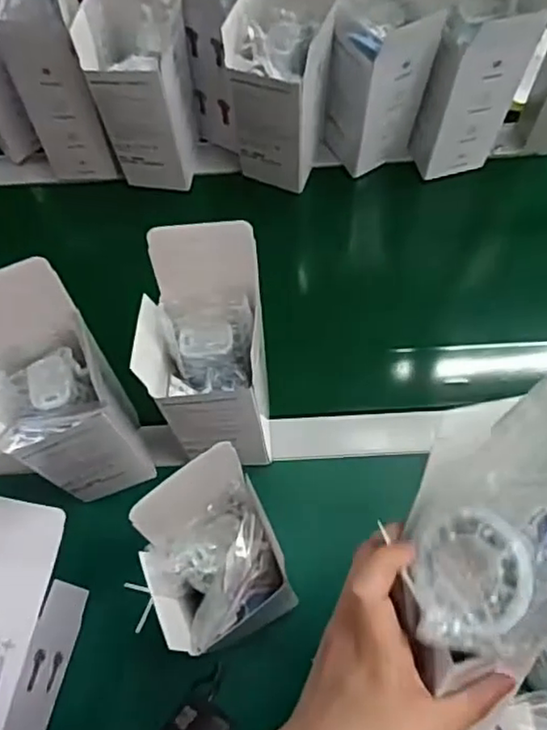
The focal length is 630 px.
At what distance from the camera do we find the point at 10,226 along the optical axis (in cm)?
86.0

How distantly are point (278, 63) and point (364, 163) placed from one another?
0.162m

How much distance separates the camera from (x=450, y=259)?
87.6cm

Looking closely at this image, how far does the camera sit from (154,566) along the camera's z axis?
367 millimetres

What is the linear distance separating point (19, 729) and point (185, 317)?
33.4 cm

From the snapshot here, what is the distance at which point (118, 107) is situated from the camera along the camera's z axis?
2.062ft

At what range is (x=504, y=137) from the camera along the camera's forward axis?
0.747 meters

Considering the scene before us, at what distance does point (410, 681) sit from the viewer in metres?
0.285

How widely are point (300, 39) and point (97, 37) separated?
184mm

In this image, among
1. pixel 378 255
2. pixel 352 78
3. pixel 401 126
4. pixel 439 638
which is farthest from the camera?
pixel 378 255

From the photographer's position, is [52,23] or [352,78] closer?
[52,23]

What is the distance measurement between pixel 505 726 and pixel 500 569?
26.6cm

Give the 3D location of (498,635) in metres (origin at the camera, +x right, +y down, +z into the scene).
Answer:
(0.097, 0.117, 0.265)

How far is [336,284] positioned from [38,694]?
0.605 metres

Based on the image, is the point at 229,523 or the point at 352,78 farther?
the point at 352,78

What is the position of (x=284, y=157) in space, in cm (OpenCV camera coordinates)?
(1.2, -21.7, 68.1)

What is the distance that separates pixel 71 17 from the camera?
0.572 m

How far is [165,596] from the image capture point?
0.364 meters

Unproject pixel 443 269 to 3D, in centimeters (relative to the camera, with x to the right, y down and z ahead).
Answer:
(23.3, -12.9, 88.1)

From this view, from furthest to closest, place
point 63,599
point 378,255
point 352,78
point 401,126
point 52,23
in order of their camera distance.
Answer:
point 378,255
point 401,126
point 352,78
point 52,23
point 63,599

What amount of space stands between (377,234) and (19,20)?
460 millimetres

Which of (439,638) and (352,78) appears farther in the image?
(352,78)

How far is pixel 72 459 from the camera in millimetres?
500
